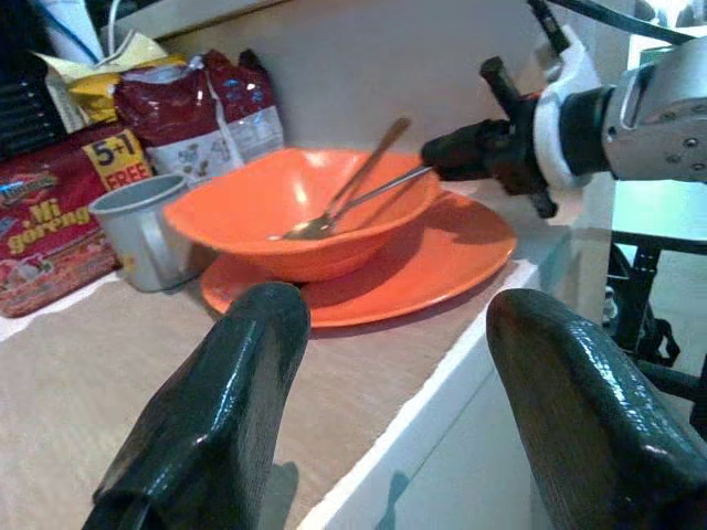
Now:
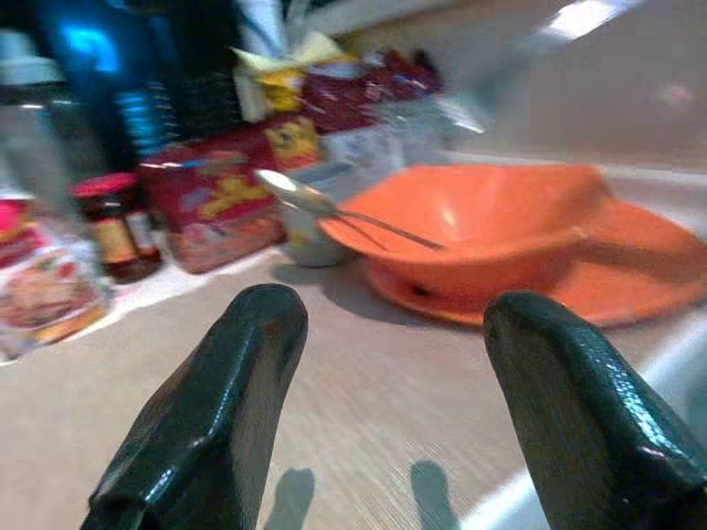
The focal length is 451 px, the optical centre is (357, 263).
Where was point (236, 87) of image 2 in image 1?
[52, 98]
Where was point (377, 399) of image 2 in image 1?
hidden
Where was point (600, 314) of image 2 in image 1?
[423, 299]
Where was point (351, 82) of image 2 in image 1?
[177, 87]
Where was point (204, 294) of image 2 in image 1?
[24, 340]
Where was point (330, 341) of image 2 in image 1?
[166, 371]
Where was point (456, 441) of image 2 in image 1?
[289, 455]
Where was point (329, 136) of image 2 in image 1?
[156, 147]
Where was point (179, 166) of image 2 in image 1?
out of view
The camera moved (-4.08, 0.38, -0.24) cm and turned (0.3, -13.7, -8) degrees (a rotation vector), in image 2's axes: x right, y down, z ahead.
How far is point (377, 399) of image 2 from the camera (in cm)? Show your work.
Same point in image 1: hidden, so can't triangulate
Depth ≈ 24.7 cm
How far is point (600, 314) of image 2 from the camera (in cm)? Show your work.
Same point in image 1: (423, 299)
Lens distortion: small
Corrected for the turn = (423, 299) rotated by (-0.3, 13.7, 8) degrees = (533, 321)
Disparity in x = 533 − 600 = -67 px
Pixels from centre = 533 − 357 = 176 px
Depth = (focal length × move right − pixels from centre × move ahead) / disparity = (451 × (-4.08) − 176 × (-0.24)) / (-67) = (-1840.08 − (-42.24)) / (-67) = -1797.84 / (-67) = 26.8 cm
